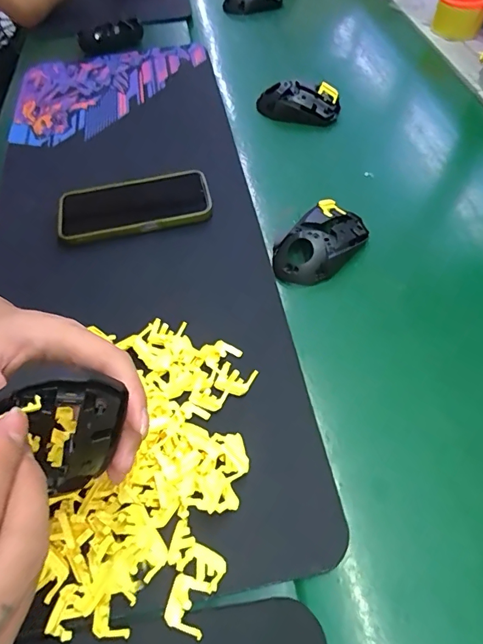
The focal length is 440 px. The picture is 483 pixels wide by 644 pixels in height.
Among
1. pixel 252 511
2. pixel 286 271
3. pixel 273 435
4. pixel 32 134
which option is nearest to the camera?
pixel 252 511

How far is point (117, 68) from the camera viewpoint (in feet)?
2.300

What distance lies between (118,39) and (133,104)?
8.10 inches

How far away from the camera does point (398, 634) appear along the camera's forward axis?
0.321m

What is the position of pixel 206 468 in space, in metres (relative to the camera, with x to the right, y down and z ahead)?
(-0.025, 0.104, 0.312)

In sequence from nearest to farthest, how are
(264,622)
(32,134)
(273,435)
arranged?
(264,622) < (273,435) < (32,134)

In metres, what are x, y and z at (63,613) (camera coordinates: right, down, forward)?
(-0.111, 0.182, 0.274)

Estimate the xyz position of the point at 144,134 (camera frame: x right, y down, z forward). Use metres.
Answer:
(-0.130, -0.252, 0.591)

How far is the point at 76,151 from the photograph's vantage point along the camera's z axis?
58.5 centimetres

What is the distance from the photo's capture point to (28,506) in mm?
165

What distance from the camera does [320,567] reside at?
29.1 centimetres

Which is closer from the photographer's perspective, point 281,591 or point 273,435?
point 281,591

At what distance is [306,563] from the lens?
0.291 m

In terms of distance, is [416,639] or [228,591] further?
[416,639]

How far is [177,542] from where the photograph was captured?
0.294 meters

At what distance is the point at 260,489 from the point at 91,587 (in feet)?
0.413

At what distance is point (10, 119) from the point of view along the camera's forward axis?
2.056 ft

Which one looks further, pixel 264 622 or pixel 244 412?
pixel 244 412

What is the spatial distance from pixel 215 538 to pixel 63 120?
1.929ft

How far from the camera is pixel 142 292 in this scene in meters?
0.480

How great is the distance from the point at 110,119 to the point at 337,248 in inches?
15.70

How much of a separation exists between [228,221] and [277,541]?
0.319 m
